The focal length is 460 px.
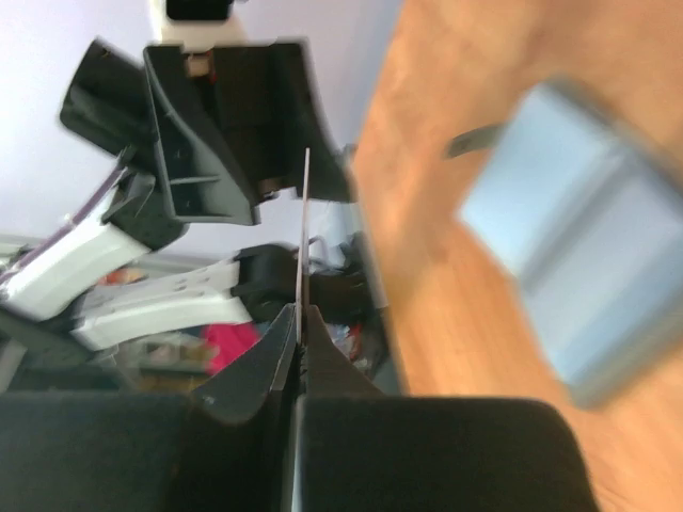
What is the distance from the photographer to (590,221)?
0.224 metres

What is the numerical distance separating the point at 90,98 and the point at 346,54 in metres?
0.428

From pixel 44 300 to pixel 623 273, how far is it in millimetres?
509

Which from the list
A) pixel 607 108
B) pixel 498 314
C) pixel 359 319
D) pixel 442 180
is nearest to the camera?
pixel 607 108

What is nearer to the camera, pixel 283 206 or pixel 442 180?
pixel 442 180

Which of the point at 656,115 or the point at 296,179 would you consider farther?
the point at 296,179

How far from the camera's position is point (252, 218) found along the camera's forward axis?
0.212 meters

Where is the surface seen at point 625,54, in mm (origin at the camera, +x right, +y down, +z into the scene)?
(139, -99, 228)

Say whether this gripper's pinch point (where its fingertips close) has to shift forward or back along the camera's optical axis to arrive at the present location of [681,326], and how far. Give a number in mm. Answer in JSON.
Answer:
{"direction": "forward", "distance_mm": 31}

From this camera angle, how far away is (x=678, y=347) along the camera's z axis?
18.6 centimetres

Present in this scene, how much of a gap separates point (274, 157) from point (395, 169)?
0.250 metres

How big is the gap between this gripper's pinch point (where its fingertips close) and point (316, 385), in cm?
6.9

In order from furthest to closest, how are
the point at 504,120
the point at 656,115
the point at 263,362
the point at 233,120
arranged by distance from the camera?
the point at 504,120
the point at 233,120
the point at 656,115
the point at 263,362

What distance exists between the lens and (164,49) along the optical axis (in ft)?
0.794

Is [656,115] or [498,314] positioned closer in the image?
[656,115]

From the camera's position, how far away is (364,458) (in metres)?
0.030

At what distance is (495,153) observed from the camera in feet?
0.931

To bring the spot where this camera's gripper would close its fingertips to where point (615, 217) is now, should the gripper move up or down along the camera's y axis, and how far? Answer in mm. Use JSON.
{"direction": "up", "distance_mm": 36}

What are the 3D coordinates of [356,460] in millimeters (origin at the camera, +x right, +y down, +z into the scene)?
(1, 14, 30)

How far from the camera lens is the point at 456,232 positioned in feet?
1.209

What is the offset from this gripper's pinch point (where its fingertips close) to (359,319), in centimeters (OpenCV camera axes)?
(3.3, 5.4, 38.4)

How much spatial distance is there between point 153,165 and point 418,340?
265mm

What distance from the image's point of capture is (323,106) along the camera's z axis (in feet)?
2.312

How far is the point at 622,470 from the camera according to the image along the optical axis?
0.666 ft

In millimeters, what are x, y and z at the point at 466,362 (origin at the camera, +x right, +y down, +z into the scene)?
(89, 75, 330)

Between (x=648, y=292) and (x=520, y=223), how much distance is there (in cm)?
9.2

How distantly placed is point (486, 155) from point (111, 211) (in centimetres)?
30.8
